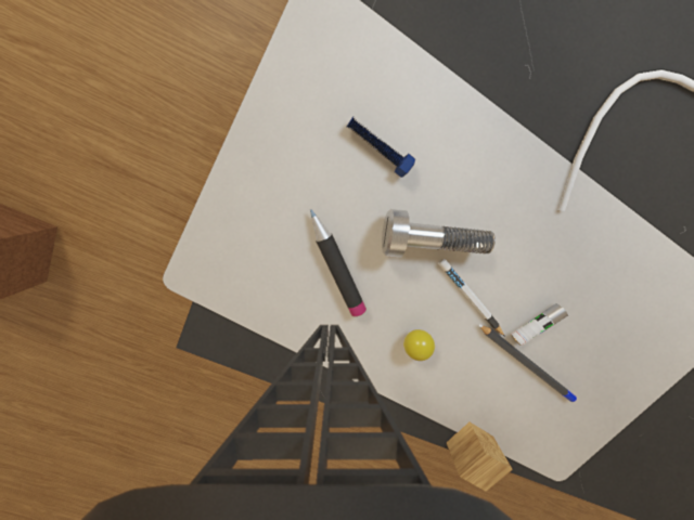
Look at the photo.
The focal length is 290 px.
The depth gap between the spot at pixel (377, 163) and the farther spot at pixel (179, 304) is 79.6 cm.
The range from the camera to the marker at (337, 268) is 24.5 cm.
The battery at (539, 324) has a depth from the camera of 26.9 cm.
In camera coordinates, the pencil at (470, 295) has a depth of 26.4 cm.
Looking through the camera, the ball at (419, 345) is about 25.7 cm away.
